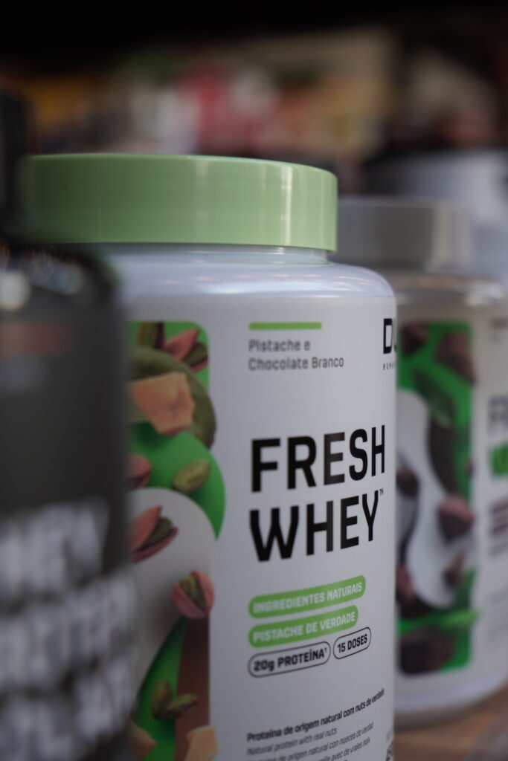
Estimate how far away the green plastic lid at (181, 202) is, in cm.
31.1
